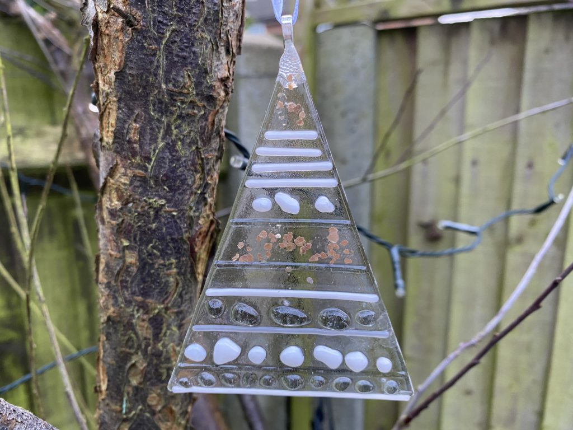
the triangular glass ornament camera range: 168 millimetres
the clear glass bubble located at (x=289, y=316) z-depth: 169 millimetres
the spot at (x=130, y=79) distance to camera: 163 millimetres
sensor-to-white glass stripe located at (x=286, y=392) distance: 171 millimetres
